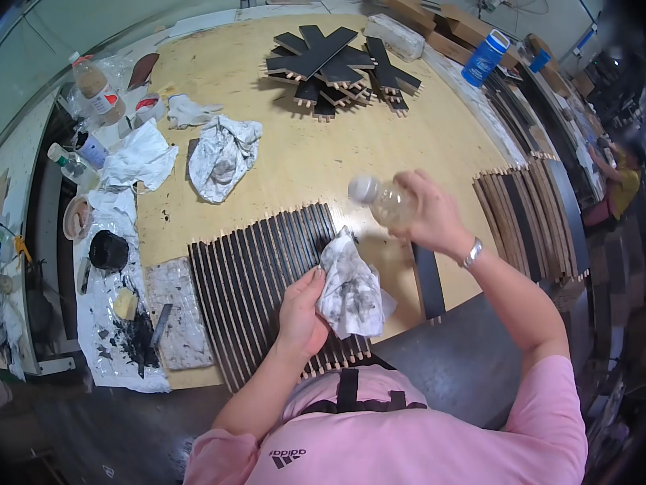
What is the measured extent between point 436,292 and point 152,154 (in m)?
0.740

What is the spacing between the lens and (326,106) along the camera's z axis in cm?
55.4

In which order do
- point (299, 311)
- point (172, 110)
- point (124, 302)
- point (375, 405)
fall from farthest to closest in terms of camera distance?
point (172, 110), point (124, 302), point (375, 405), point (299, 311)

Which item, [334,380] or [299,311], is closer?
[299,311]

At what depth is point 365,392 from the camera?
1.181 feet

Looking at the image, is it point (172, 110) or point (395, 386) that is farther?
point (172, 110)

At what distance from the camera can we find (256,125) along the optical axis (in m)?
0.506

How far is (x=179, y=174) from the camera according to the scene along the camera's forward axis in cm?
49.6

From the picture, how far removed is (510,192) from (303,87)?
1.892ft

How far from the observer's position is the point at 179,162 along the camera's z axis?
1.659 ft

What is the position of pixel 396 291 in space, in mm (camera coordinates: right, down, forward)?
(156, 104, 502)

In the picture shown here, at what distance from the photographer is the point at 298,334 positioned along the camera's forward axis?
299mm

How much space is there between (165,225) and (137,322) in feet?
0.766

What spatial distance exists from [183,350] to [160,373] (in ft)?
0.474

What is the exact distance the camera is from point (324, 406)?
0.343 meters

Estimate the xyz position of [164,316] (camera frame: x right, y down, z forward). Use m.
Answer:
(-0.286, 0.136, 0.369)

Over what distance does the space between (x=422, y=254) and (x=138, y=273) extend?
643 millimetres

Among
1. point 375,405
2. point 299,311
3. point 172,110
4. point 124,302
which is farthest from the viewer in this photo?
point 172,110

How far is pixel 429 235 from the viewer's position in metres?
0.298

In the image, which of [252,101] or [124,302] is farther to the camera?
[252,101]

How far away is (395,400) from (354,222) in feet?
1.192

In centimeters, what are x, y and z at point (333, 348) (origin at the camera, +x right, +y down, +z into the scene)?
(1.9, 18.5, 40.7)

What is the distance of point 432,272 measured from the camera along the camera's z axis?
51.1 centimetres
